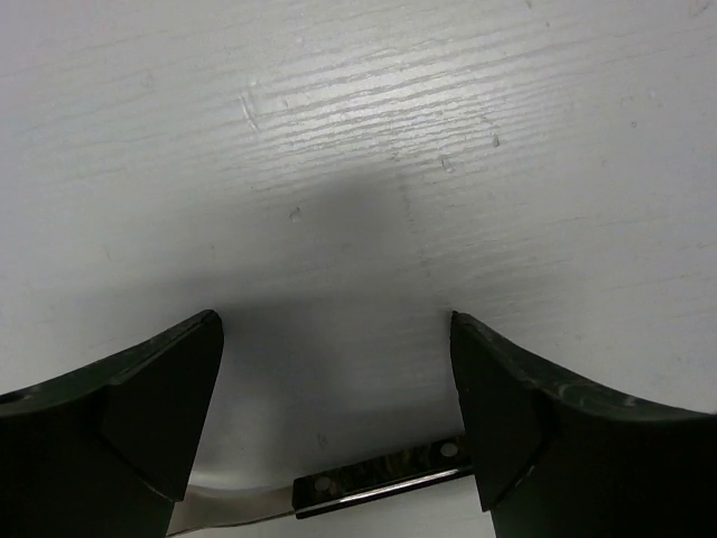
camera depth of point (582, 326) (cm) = 15.3
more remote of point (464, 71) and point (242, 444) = point (242, 444)
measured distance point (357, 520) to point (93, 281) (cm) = 13.2
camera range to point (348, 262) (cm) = 14.8
